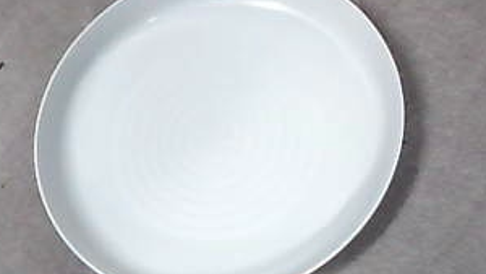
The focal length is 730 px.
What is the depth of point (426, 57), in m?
0.36
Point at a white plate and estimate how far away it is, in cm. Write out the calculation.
Location: (222, 115)
Opposite edges: (36, 133), (402, 133)
Span in pixels = 402 - 36 = 366 px
Real span ≈ 18.4 cm
Distance from the camera = focal length × real span / span in pixels = 730 × 18.4 / 366 = 36.7 cm
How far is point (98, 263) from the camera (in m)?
0.36
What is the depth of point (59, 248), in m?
0.38
